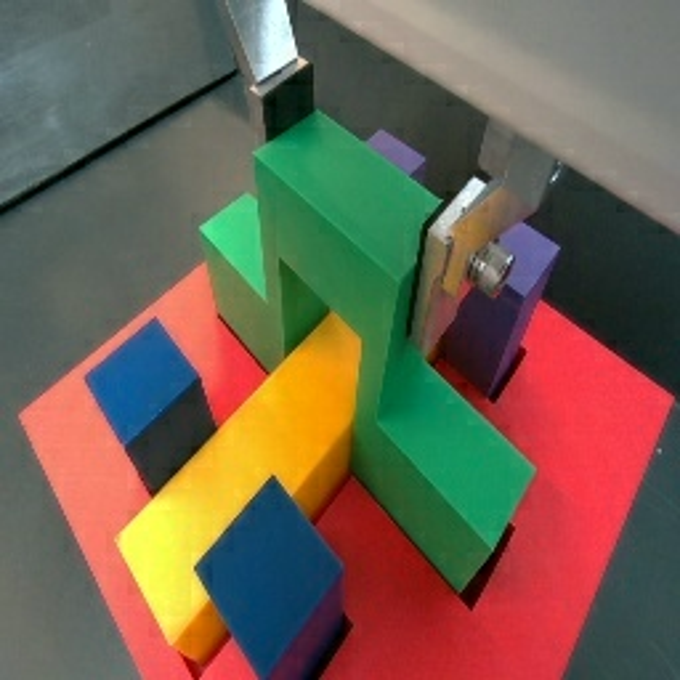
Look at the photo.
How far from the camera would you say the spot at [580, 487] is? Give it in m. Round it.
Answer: about 0.18 meters
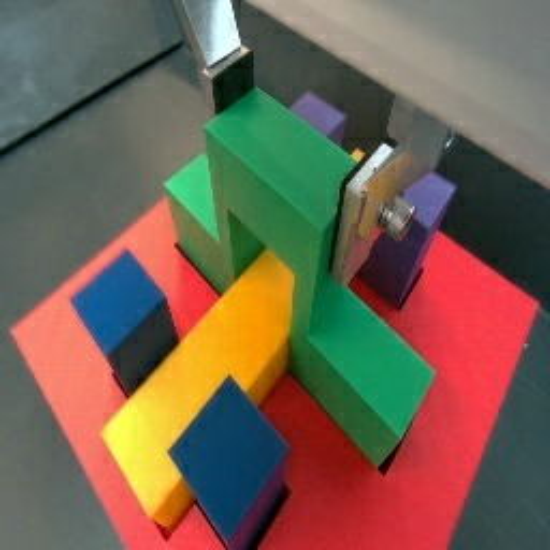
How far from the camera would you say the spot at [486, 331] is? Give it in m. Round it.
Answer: about 0.20 meters
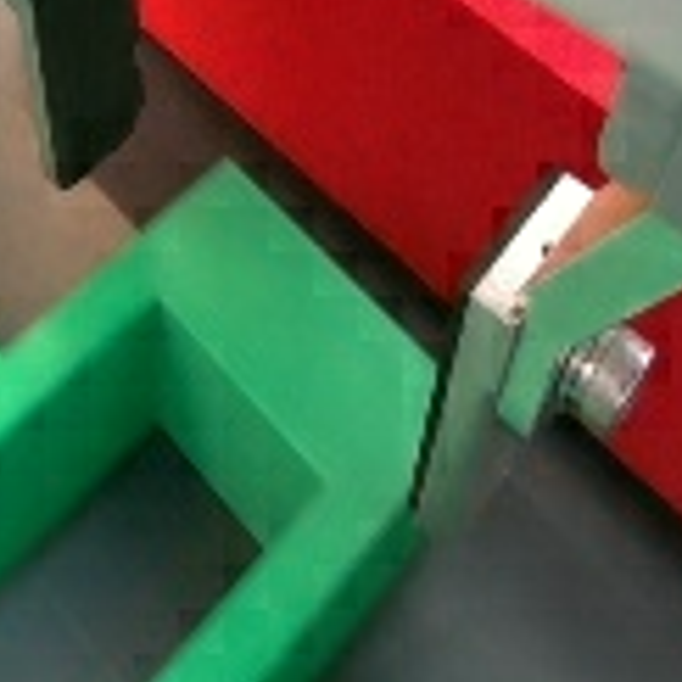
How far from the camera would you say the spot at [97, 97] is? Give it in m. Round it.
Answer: about 0.17 meters
